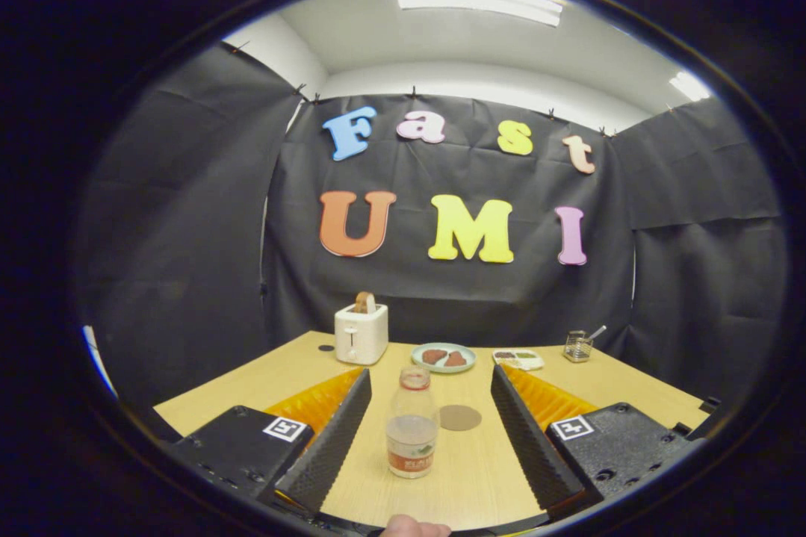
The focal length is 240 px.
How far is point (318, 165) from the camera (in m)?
0.921
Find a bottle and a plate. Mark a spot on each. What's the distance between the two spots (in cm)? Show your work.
Bottle: pixel (414, 412), depth: about 21.1 cm
Plate: pixel (438, 367), depth: about 60.9 cm
Difference across the image: about 12.4 cm
Depth difference = 60.9 - 21.1 = 39.8 cm
Distance = sqrt(difference across the image^2 + depth difference^2) = sqrt(12.4^2 + 39.8^2) = 41.7 cm
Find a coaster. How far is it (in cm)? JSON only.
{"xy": [461, 418], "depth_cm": 38.9}
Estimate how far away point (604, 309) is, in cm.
97.5
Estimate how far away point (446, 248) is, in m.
0.933
